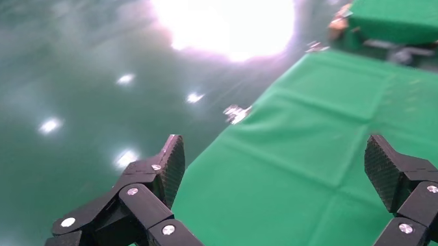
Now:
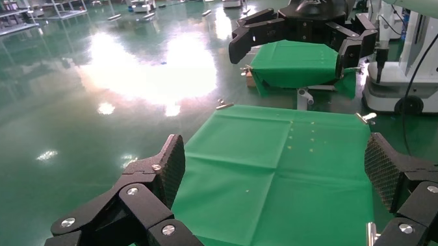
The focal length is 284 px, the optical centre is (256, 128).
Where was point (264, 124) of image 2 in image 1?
[359, 75]
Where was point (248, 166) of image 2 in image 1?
[340, 113]
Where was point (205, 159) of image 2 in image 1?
[295, 98]
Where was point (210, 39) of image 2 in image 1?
out of view
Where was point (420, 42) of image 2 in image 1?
out of view
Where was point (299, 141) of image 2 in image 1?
[397, 98]
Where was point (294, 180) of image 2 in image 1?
[389, 135]
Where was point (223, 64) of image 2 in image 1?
[303, 12]
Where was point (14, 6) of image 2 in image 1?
out of view
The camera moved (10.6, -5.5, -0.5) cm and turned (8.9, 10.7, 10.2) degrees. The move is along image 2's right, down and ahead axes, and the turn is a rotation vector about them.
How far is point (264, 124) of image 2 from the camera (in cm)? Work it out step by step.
In image 1: (359, 75)
Lens distortion: small
Without the rotation = (359, 75) rotated by (-8.9, -10.7, -10.2) degrees = (295, 109)
Shift in x = 295 - 264 = 31 px
Pixels from centre = 295 - 256 = 39 px
Depth = (focal length · move right - pixels from centre · move ahead) / shift = (284 · 10.6 - 39 · (-0.5)) / 31 = (3010.4 - (-19.5)) / 31 = 3029.9 / 31 = 97.7 cm
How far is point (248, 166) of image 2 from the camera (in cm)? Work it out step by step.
In image 1: (340, 113)
Lens distortion: small
Without the rotation = (340, 113) rotated by (-8.9, -10.7, -10.2) degrees = (285, 147)
Shift in x = 285 - 248 = 37 px
Pixels from centre = 285 - 256 = 29 px
Depth = (focal length · move right - pixels from centre · move ahead) / shift = (284 · 10.6 - 29 · (-0.5)) / 37 = (3010.4 - (-14.5)) / 37 = 3024.9 / 37 = 81.8 cm
